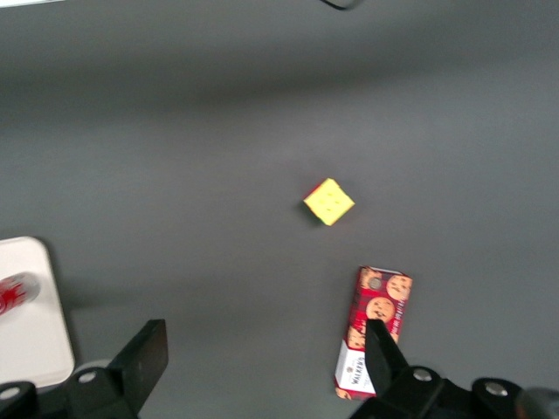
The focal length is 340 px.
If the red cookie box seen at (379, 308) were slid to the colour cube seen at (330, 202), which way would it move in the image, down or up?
up
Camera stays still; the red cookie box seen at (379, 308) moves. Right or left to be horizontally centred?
left
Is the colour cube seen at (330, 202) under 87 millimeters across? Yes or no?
yes
